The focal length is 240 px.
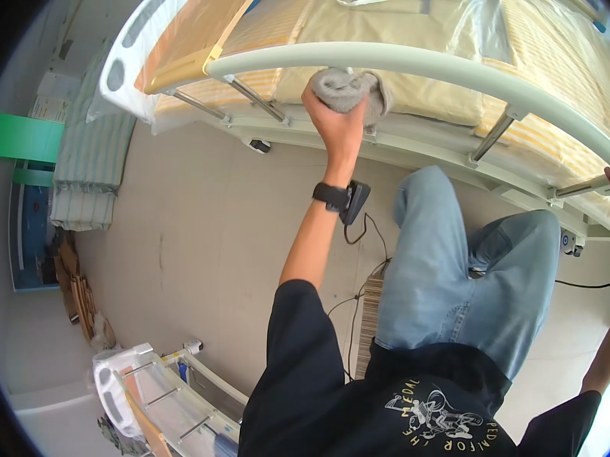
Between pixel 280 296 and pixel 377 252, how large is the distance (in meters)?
0.718

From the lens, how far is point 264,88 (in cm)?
52.6

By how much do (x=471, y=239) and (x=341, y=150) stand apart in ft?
2.337

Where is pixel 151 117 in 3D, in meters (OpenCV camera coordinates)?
(-0.730, -0.517, 0.828)

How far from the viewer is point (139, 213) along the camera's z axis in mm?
1797

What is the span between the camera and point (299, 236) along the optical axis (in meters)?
0.333

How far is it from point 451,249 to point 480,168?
9.90 inches

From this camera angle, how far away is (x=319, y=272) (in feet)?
1.125

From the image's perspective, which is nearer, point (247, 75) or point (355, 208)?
point (355, 208)

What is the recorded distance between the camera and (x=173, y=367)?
1083 millimetres

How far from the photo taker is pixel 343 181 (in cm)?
31.9

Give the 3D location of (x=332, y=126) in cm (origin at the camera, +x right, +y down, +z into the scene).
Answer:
(3.6, -13.9, 29.8)

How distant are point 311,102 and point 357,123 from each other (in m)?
0.072

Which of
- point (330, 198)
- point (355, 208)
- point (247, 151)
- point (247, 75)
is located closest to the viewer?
point (330, 198)

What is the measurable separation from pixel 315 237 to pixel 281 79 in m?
0.421

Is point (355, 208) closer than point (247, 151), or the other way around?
point (355, 208)

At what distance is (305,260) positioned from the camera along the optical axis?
327 mm

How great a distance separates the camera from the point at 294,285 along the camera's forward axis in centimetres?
32.1

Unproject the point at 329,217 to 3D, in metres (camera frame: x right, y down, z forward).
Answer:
(0.035, -0.016, 0.330)

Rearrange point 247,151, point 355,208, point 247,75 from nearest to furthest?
1. point 355,208
2. point 247,75
3. point 247,151

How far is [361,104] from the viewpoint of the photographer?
287 millimetres

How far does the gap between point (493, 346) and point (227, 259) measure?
131.2 cm
